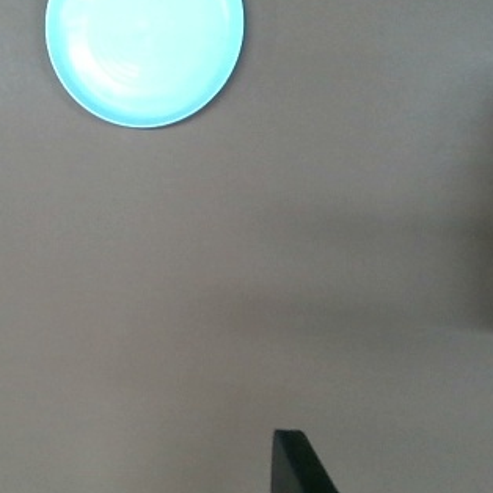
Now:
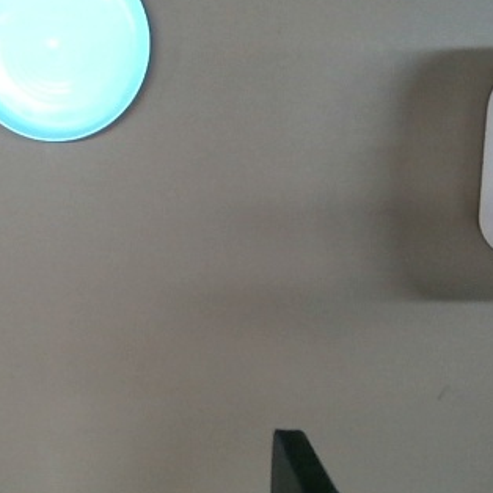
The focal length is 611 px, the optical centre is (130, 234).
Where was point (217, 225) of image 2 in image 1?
[292, 230]
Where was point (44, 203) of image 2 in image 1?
[115, 189]
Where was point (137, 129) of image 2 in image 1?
[219, 122]
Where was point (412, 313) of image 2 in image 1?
[489, 344]
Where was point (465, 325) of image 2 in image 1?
out of view
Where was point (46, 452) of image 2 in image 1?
[89, 442]
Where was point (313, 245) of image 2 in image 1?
[391, 261]
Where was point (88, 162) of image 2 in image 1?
[164, 151]
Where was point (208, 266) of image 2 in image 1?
[277, 271]
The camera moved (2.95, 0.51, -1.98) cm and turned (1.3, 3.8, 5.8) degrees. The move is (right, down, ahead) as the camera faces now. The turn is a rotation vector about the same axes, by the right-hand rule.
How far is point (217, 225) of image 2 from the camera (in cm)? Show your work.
Same point in image 1: (292, 230)
Lens distortion: small
Corrected for the turn = (292, 230) rotated by (-1.3, -3.8, -5.8) degrees = (249, 230)
Disparity in x = 249 - 217 = 32 px
Pixels from centre = 249 - 130 = 119 px
Depth = (focal length · move right - pixels from centre · move ahead) / disparity = (611 · 2.95 - 119 · (-1.98)) / 32 = (1802.45 - (-235.62)) / 32 = 2038.07 / 32 = 63.7 cm
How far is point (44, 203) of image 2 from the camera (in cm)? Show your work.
Same point in image 1: (115, 189)
Lens distortion: small
Corrected for the turn = (115, 189) rotated by (-1.3, -3.8, -5.8) degrees = (71, 207)
Disparity in x = 71 - 44 = 27 px
Pixels from centre = 71 - 130 = -59 px
Depth = (focal length · move right - pixels from centre · move ahead) / disparity = (611 · 2.95 - (-59) · (-1.98)) / 27 = (1802.45 - 116.82) / 27 = 1685.63 / 27 = 62.4 cm
